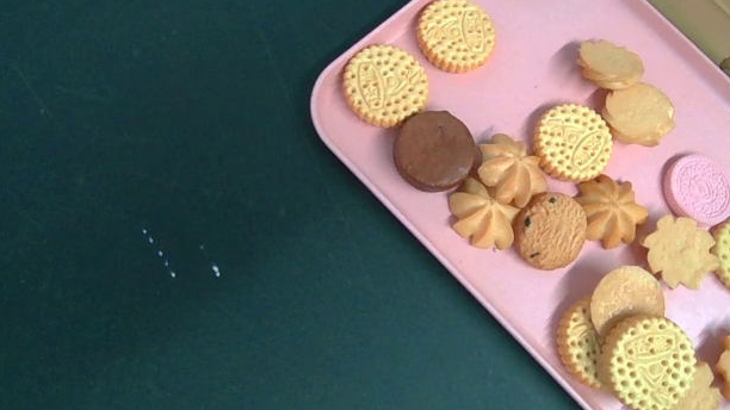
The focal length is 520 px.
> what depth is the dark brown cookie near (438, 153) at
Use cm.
27.7 cm
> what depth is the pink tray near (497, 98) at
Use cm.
31.0 cm
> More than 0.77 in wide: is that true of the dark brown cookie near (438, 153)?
yes
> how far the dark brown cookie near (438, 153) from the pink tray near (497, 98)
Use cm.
6.0 cm
